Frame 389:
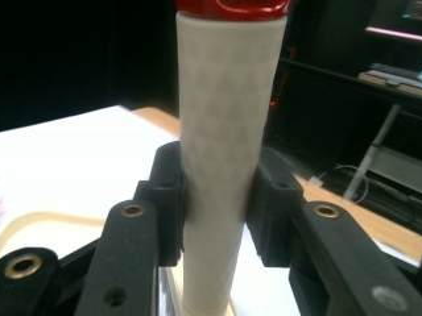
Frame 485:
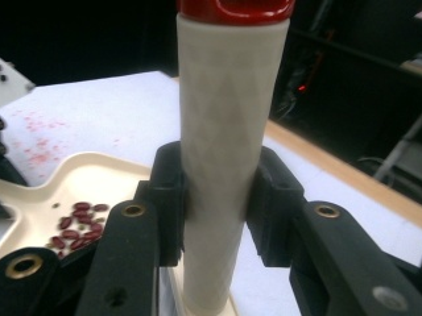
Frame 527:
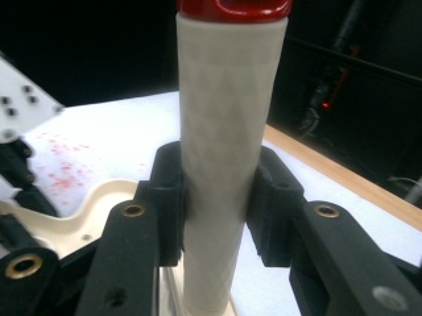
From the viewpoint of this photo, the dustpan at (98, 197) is 28 centimetres away.
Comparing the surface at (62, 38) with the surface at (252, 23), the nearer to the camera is the surface at (252, 23).
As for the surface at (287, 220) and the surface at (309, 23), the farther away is the surface at (309, 23).
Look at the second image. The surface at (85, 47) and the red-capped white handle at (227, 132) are 122 centimetres apart.
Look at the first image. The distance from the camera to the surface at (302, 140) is 187 centimetres.
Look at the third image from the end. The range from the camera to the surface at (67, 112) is 119 centimetres.
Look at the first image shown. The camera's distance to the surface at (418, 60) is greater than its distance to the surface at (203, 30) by 136 centimetres.
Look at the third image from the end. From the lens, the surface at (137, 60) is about 139 centimetres away.
